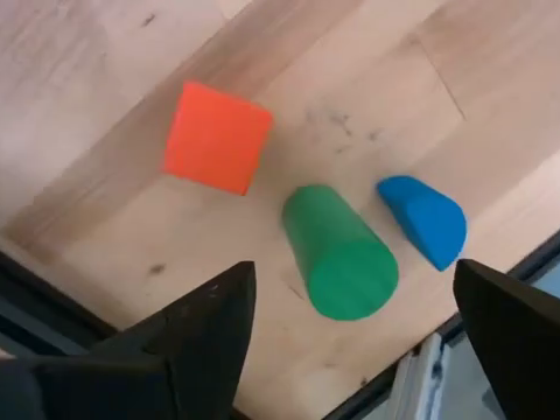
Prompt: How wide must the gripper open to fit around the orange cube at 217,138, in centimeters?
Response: The orange cube at 217,138: about 2.9 cm.

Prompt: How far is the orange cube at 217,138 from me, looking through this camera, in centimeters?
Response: About 12.2 cm from the camera.

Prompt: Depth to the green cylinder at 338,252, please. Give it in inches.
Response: I'd estimate 4.7 in.

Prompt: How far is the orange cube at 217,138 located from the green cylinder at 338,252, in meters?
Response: approx 0.054 m

